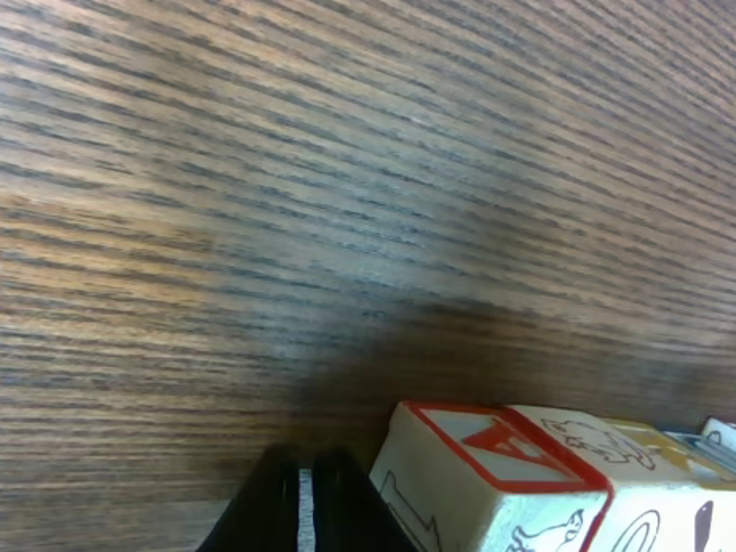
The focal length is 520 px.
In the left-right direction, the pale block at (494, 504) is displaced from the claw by 2.9 centimeters to the right.
